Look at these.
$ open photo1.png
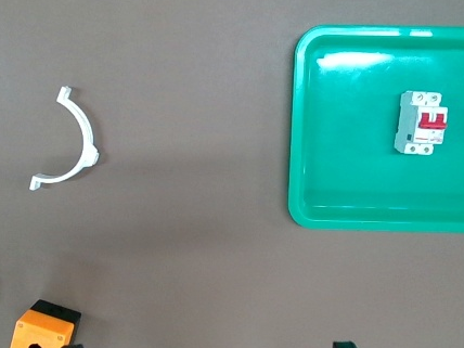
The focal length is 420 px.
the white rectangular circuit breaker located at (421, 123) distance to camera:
49.5 centimeters
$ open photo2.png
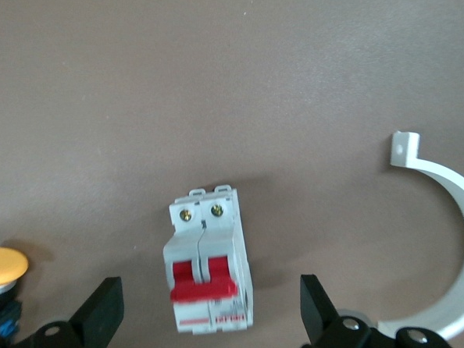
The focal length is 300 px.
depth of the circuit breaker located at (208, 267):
14.3 centimeters
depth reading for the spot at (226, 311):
14.9 centimeters
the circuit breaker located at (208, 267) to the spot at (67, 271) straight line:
13.4 centimeters
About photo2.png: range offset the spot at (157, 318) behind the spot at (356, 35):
3.1 centimeters
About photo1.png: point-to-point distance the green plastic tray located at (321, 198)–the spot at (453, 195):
18.4 centimeters
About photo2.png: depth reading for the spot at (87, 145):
20.6 centimeters
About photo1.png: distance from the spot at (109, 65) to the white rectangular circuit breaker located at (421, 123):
40.3 centimeters
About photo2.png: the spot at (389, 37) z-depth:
18.4 centimeters
